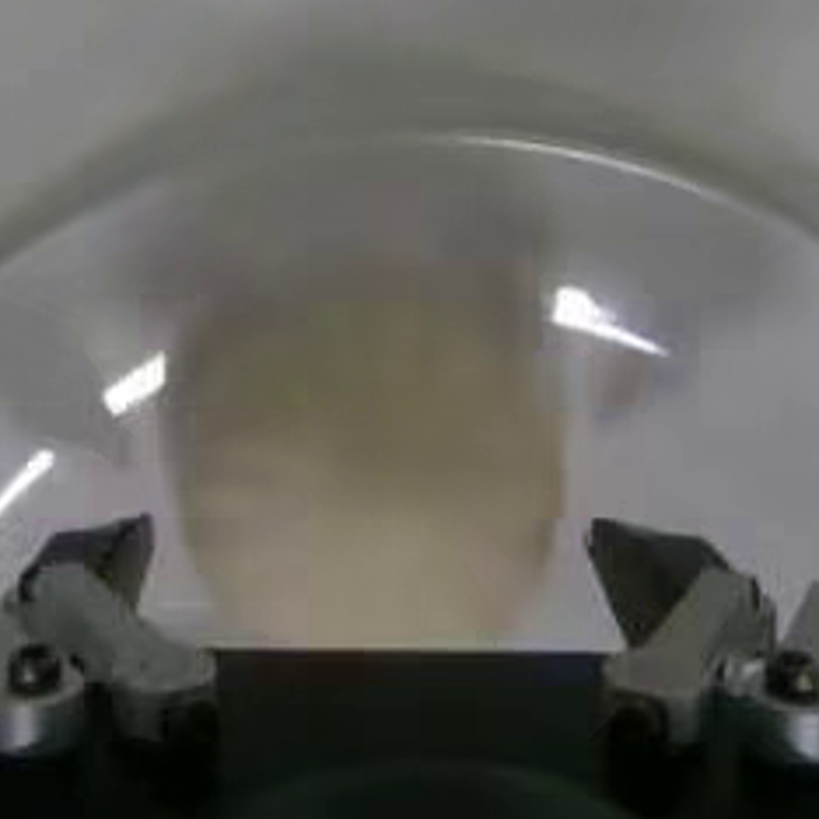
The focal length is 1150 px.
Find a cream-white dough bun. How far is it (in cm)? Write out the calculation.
Pixel: (358, 467)
Edges: (166, 451), (565, 451)
Size in pixels = 565 - 166 = 399 px
True size: about 8.3 cm
Distance = focal length * true size / size in pixels = 1150 * 8.3 / 399 = 23.9 cm
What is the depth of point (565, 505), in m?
0.24
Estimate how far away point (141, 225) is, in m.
0.23
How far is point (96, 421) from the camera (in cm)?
23.5
